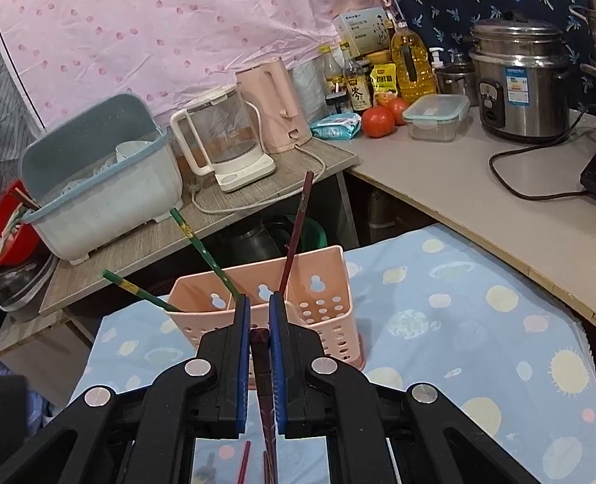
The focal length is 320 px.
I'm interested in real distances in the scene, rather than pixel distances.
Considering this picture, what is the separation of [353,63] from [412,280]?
2.522 feet

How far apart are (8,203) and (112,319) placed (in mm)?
637

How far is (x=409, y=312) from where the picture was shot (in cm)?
39.7

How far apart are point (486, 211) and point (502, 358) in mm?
244

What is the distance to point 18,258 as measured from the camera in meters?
0.639

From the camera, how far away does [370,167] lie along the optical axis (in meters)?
0.683

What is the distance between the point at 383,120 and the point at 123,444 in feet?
2.762

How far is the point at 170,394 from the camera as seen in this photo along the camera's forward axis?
6.7 centimetres

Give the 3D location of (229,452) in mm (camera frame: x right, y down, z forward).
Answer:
(-68, 236, 300)

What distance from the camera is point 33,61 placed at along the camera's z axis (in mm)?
562

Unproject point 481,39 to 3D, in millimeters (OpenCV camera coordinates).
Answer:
(406, -414, 507)

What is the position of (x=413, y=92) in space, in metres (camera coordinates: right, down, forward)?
(0.333, -0.407, 0.795)

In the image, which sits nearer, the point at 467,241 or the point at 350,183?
the point at 467,241

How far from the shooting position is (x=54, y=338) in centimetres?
63.8

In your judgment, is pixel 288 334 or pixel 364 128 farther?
pixel 364 128

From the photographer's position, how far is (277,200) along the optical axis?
619mm

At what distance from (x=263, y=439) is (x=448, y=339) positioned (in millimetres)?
239

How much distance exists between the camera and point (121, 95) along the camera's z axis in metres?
0.627

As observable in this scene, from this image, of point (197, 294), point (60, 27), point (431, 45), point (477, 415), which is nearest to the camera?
point (477, 415)

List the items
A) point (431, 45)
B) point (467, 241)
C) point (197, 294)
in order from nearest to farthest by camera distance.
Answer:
point (197, 294), point (467, 241), point (431, 45)

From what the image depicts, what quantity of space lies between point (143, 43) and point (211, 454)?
93.8 cm

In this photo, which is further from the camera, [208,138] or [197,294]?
[208,138]

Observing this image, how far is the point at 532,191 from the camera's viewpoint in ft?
1.455
